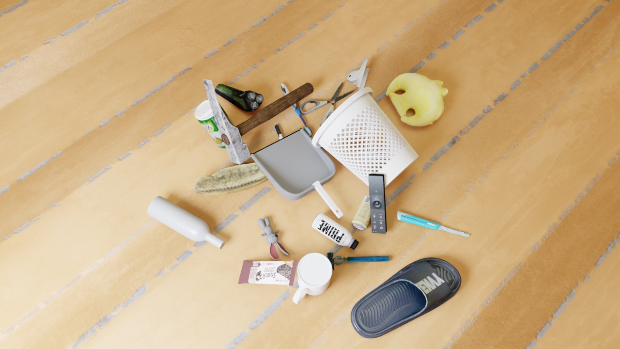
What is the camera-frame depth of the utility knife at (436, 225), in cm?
107.1
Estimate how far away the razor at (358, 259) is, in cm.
102.6
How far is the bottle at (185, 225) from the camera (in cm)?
104.1
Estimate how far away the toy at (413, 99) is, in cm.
119.8
